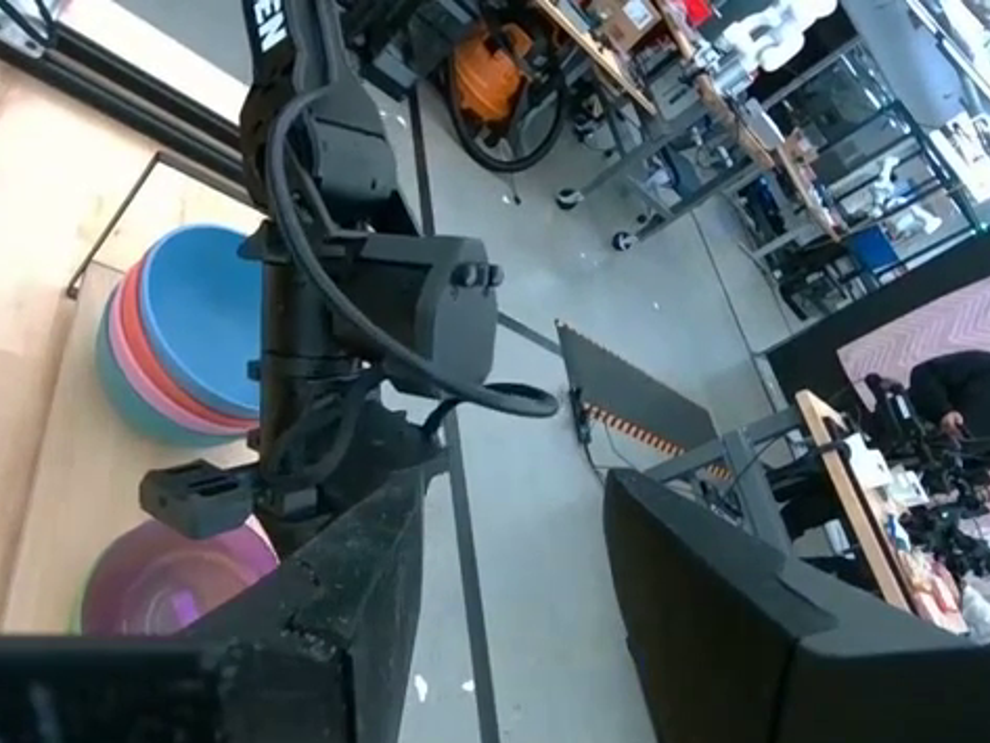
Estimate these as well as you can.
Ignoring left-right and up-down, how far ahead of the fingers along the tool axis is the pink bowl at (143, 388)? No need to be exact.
32 centimetres
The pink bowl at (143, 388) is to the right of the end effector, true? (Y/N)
N
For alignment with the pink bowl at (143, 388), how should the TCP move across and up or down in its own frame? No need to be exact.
left by 21 centimetres, then down by 11 centimetres
